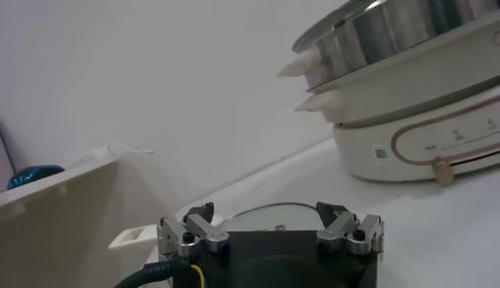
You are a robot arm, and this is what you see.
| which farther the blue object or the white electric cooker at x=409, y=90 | the blue object |
